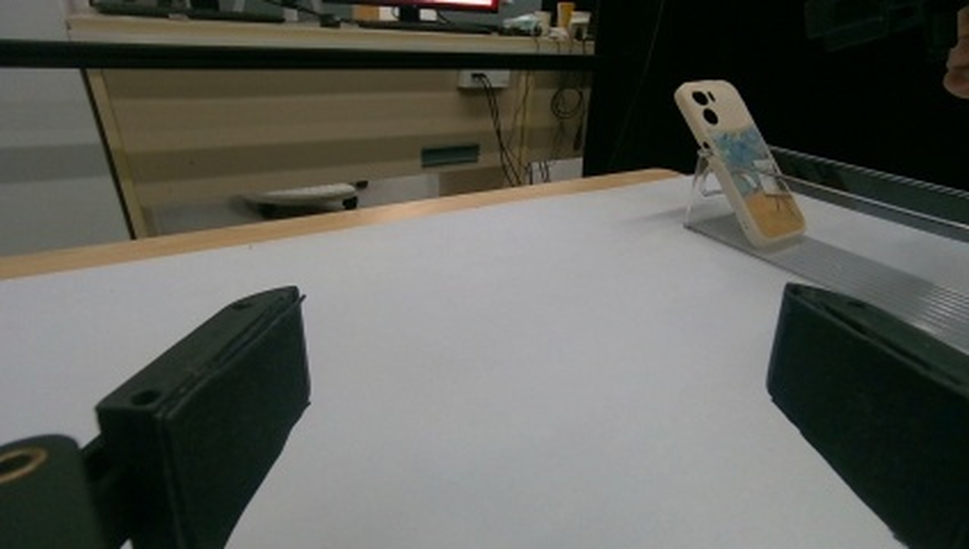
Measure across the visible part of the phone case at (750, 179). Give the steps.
Actual span ≈ 16.5 cm
Opposite edges: (700, 82), (782, 241)
Apparent span = sqrt((782 - 700)^2 + (241 - 82)^2) = 179 px
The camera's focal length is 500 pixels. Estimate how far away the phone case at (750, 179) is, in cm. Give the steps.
Depth = focal length * actual span / apparent span = 500 * 16.5 / 179 = 46.1 cm
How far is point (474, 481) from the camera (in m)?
0.201
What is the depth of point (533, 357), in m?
0.277
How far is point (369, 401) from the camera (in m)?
0.239
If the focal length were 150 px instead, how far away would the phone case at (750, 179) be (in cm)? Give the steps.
Depth = focal length * actual span / apparent span = 150 * 16.5 / 179 = 13.8 cm
